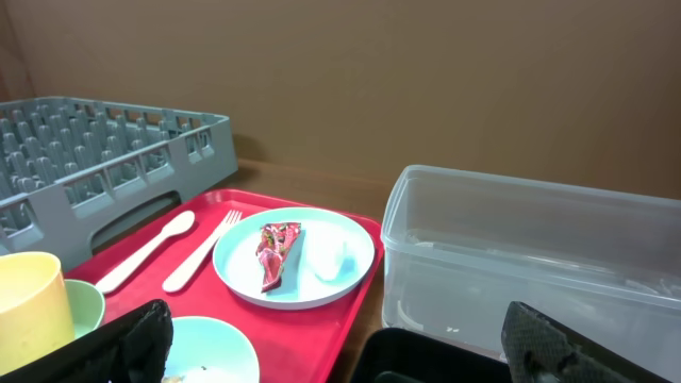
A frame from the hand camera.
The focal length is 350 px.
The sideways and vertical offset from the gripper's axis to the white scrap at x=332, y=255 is 1 cm left and 16 cm down.
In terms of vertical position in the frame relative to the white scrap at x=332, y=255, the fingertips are further down.
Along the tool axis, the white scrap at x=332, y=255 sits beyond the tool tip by 26 cm.
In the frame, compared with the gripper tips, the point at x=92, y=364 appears lower.
